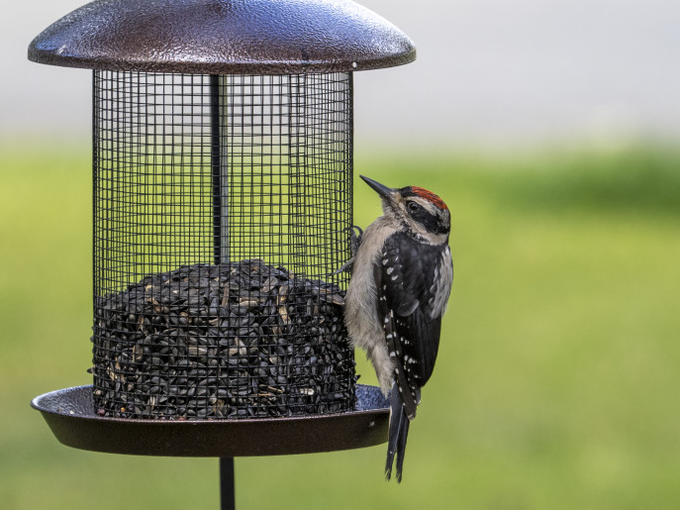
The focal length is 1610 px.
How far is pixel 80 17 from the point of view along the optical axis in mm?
4732

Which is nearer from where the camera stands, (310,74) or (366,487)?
(310,74)

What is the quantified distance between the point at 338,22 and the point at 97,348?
1447 millimetres

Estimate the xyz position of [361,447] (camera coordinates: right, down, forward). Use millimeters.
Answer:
(66, 580, 4886)

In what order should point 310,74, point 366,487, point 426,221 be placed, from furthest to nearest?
point 366,487
point 426,221
point 310,74

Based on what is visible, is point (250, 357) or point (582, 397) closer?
point (250, 357)

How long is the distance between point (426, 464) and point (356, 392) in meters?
3.93

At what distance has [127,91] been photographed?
5341 millimetres

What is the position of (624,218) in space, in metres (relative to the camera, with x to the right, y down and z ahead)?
(2.51, -0.32, 14.20)

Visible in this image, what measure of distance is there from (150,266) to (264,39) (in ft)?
4.15

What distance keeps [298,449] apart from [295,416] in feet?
0.46

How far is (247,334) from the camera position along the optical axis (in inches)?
204

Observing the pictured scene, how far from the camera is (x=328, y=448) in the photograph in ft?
15.6

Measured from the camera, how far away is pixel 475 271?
42.8 ft

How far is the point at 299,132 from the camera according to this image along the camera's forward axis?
17.9ft

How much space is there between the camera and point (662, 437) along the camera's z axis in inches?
395

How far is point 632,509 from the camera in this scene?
902 cm

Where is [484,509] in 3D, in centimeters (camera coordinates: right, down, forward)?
(81, 142, 900)

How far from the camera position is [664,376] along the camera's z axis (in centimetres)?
1099

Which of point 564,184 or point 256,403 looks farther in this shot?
point 564,184

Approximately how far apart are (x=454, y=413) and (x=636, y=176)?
4.45m

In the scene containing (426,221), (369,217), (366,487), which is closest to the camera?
(426,221)

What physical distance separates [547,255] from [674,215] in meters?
1.59
